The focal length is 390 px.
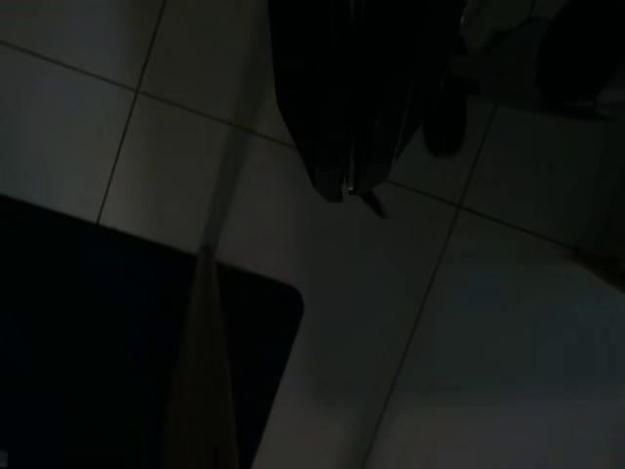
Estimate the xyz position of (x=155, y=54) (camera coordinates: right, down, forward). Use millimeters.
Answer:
(-256, -300, 617)

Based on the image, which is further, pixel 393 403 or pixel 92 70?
pixel 393 403

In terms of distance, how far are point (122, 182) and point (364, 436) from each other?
2.125ft

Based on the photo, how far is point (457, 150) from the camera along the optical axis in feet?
2.185

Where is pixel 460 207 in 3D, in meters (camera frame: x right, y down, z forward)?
(0.260, -0.057, 0.683)

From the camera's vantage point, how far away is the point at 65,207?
0.645m

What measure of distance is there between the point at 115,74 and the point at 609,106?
663 millimetres

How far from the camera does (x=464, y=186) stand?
2.223 feet

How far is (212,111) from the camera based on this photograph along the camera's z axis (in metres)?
0.635

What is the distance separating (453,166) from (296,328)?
1.314 ft

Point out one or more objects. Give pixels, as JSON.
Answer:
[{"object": "dark rug", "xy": [127, 343]}]

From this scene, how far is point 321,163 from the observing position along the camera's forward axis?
86 millimetres

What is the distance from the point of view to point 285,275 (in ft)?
2.247

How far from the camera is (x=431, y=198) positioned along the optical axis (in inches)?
26.69

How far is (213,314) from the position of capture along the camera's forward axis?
1.320 feet

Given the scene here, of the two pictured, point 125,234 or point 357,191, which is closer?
point 357,191

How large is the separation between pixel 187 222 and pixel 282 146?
0.208 meters
